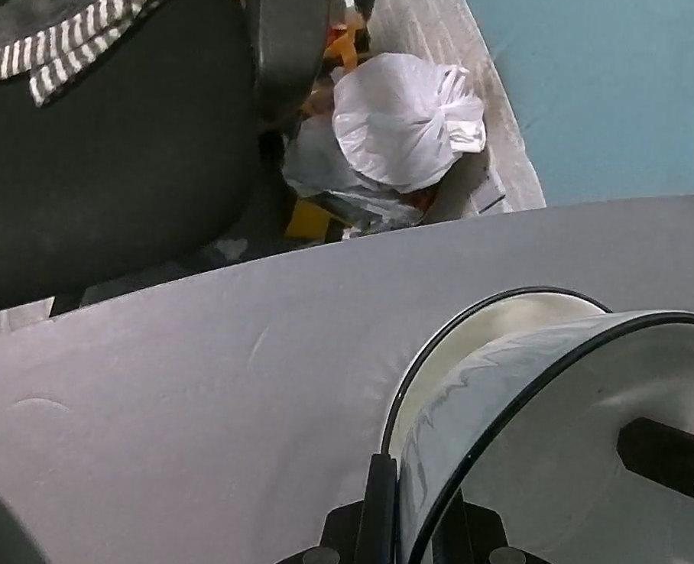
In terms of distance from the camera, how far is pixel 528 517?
0.125 m

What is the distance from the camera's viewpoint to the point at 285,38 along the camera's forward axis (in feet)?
0.897

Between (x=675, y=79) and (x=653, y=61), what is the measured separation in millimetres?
29

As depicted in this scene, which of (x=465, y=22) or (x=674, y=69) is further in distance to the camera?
(x=465, y=22)

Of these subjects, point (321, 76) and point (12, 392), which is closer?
point (12, 392)

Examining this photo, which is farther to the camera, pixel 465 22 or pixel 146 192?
pixel 465 22

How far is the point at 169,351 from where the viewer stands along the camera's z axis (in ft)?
0.576

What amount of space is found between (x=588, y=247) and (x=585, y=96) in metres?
0.285

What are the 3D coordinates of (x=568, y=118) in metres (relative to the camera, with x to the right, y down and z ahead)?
(0.229, -0.183, 0.442)

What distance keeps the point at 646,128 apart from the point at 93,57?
544mm

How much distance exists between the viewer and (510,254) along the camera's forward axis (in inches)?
8.01

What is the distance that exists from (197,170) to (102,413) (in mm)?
291

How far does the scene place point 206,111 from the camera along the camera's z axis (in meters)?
0.420

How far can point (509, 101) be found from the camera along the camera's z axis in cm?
53.8

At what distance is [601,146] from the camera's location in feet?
1.325

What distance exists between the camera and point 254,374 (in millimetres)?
179

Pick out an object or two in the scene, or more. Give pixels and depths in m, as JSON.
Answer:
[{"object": "white plastic bag", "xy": [404, 115], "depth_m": 0.568}, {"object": "grey table", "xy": [183, 382], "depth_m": 0.175}, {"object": "black office chair", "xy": [91, 137], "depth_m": 0.402}]

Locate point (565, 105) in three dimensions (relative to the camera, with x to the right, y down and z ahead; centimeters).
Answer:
(22.6, -19.7, 43.9)
